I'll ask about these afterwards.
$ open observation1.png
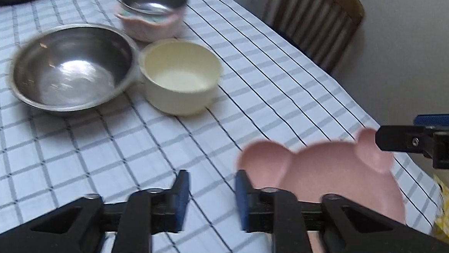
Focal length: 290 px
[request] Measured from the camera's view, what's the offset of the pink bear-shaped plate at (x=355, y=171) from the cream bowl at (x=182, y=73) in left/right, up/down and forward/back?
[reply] 23 centimeters to the right; 13 centimeters down; 9 centimeters back
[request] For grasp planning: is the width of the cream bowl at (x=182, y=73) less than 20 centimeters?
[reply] yes
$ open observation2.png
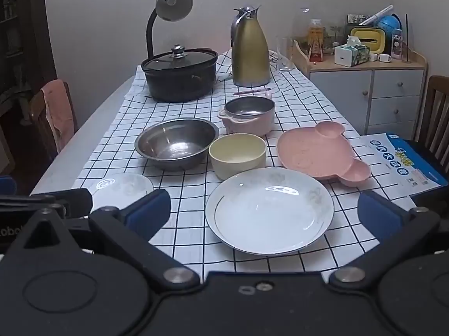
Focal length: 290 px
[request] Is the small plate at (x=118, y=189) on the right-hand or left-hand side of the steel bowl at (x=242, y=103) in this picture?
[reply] left
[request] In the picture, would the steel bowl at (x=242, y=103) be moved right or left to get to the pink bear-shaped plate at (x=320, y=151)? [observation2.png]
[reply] right
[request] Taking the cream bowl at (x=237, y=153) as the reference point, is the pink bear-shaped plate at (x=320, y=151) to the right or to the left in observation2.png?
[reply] right
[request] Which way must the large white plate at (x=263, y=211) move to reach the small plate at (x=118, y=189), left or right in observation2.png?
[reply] left
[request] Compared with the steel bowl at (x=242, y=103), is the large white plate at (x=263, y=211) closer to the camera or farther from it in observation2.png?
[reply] closer
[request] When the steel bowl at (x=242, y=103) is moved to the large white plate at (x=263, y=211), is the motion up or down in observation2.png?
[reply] down
